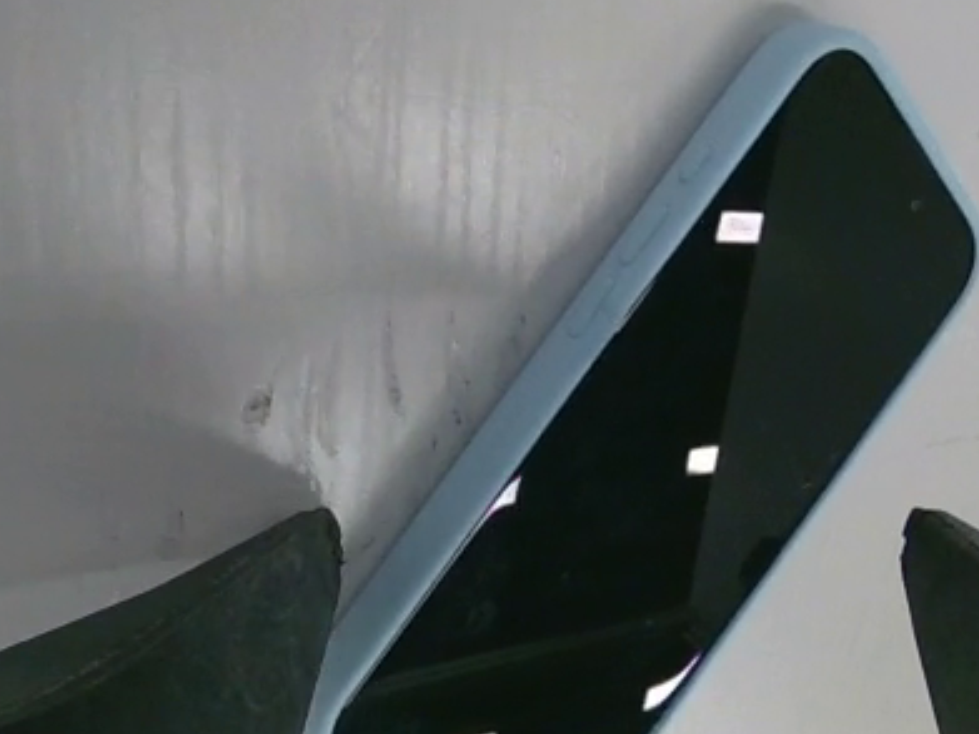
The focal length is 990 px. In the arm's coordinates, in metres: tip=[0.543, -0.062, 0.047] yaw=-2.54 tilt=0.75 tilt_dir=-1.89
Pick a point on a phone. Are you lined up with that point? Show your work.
Phone: at (557, 594)
Spot straight below the gripper: (559, 487)
Offset right in the image ≈ -0.001 m
Offset up in the image ≈ -0.021 m
Image right, in the arm's axes = (cos(yaw), sin(yaw)) = (cos(-2.54), sin(-2.54)) = (-0.824, -0.566)
Image up, in the arm's axes = (-sin(yaw), cos(yaw)) = (0.566, -0.824)
Move = offset right · image right + offset up · image up = -0.001 · (-0.824, -0.566) + (-0.021) · (0.566, -0.824) = (-0.011, 0.018) m
Target = tip + move = (0.543, -0.062) + (-0.011, 0.018) = (0.532, -0.044) m
Distance to move = √((-0.011)² + 0.018²) = 0.021 m
Lined up (within 0.02 m)? 0.021 ≥ 0.02, so no
